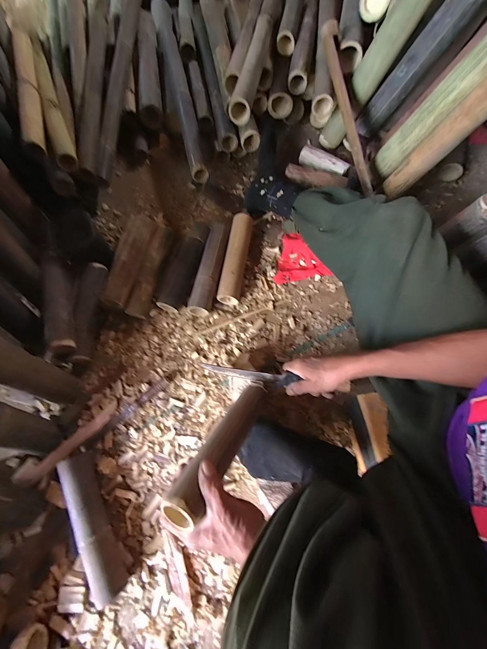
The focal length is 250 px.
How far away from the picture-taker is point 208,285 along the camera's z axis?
64.2 cm

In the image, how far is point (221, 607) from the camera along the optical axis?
47.2 cm

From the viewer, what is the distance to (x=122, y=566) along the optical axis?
0.488m

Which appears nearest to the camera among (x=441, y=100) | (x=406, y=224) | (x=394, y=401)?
(x=394, y=401)

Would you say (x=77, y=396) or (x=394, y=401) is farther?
(x=77, y=396)

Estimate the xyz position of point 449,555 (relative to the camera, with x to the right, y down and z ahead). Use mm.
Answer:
(159, 178, 195)

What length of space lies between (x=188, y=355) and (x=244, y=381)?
172mm

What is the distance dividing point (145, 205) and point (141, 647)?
1037mm

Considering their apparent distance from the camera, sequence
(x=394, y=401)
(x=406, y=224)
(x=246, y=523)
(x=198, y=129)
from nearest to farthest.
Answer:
1. (x=246, y=523)
2. (x=394, y=401)
3. (x=406, y=224)
4. (x=198, y=129)

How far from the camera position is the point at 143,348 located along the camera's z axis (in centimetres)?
65.5

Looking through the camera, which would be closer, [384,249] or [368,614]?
[368,614]

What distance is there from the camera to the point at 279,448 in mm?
482

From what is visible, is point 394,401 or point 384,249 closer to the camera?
point 394,401

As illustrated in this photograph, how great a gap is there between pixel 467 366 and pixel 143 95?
113.1 centimetres

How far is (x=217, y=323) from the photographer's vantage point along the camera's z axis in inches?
26.04

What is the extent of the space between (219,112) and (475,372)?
2.965 feet

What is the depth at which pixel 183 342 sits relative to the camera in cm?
65.7

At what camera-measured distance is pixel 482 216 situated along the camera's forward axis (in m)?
0.500

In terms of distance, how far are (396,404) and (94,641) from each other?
2.264 feet

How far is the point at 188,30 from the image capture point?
908 mm

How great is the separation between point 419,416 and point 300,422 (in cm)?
25.3

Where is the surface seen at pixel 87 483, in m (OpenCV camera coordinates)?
(-0.328, 0.334, 0.533)

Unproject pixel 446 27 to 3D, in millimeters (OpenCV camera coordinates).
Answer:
(435, -636, 542)
